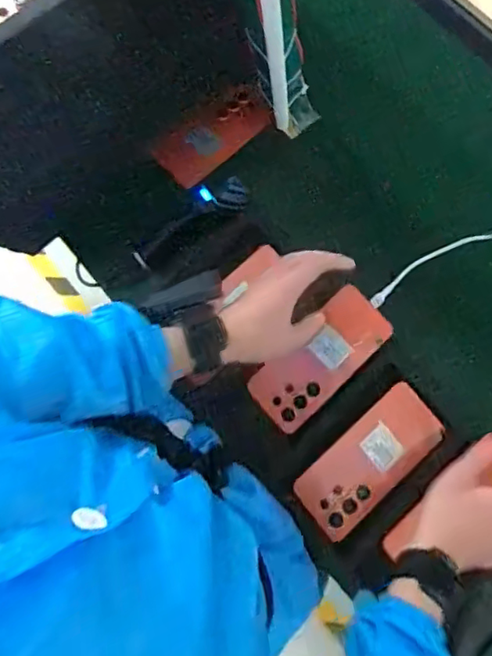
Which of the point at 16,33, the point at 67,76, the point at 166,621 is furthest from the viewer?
the point at 67,76

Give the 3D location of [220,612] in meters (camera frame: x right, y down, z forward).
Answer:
(-0.007, 0.167, 0.406)

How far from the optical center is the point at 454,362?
651 mm

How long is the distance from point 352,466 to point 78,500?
0.363 meters

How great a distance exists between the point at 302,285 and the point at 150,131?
278 millimetres

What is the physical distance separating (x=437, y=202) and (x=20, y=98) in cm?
47.7

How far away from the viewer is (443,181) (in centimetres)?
62.8

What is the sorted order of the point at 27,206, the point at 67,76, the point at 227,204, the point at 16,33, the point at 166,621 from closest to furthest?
the point at 166,621 → the point at 16,33 → the point at 67,76 → the point at 27,206 → the point at 227,204

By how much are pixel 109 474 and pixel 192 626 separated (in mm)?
110

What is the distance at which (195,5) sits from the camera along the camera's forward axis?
0.560 meters

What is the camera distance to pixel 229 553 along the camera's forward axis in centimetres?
45.2

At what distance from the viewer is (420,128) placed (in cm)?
61.8

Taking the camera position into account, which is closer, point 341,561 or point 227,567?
point 227,567

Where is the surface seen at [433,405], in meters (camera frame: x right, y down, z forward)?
(0.229, 0.086, 0.658)

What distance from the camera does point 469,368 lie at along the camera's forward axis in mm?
645

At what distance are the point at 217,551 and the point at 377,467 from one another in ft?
0.918

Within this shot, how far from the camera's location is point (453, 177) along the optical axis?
0.619 metres

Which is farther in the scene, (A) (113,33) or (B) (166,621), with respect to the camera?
(A) (113,33)

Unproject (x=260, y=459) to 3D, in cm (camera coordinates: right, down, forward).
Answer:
(2.6, 13.6, 68.3)

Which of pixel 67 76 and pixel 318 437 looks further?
pixel 318 437

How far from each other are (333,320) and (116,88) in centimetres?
35.8

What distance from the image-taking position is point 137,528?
389 mm

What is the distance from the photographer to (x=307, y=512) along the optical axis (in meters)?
0.669
